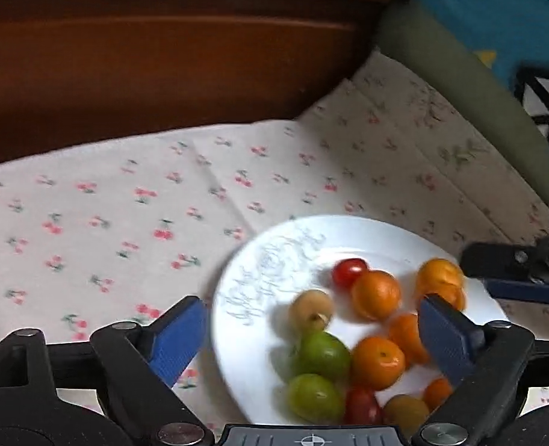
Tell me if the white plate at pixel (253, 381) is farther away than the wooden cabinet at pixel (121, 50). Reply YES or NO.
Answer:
NO
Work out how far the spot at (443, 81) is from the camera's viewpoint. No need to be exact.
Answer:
36 centimeters
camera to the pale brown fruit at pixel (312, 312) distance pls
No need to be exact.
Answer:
25 centimeters
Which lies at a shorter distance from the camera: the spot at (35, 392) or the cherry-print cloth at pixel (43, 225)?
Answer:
the spot at (35, 392)
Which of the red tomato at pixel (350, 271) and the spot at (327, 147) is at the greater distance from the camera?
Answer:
the spot at (327, 147)
